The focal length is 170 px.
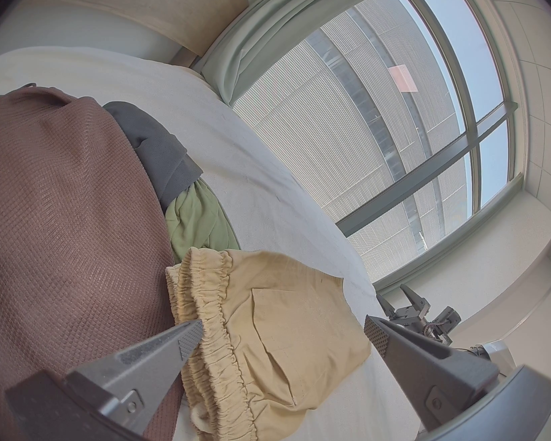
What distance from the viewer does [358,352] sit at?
0.271m

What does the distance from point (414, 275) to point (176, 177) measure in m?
2.298

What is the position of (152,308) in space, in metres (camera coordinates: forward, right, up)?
(0.097, -0.087, -0.060)

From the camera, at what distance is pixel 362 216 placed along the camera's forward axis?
55.56 inches

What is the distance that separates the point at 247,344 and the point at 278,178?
2.167ft

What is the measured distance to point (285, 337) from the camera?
0.164m

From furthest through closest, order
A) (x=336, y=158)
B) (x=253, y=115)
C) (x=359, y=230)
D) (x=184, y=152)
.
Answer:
1. (x=359, y=230)
2. (x=336, y=158)
3. (x=253, y=115)
4. (x=184, y=152)

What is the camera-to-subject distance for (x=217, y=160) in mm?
353

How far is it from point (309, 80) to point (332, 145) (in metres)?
0.452

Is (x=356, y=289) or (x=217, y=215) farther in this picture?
(x=356, y=289)

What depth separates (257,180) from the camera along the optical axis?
47.6cm

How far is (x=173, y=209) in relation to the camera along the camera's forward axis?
0.514 ft

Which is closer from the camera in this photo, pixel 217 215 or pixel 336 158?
pixel 217 215

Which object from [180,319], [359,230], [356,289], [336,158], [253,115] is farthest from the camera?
[359,230]

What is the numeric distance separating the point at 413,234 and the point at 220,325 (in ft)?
6.867

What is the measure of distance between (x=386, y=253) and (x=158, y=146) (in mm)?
2085

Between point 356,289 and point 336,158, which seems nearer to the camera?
point 356,289

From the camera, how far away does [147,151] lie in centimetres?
14.6

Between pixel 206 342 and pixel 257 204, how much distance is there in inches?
12.83

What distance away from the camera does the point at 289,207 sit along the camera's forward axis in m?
0.590

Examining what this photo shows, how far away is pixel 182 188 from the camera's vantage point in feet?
0.570

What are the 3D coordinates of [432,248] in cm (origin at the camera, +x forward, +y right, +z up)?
(147.7, 173.6, -28.1)

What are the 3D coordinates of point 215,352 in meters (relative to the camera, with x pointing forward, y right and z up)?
(0.088, -0.039, -0.083)
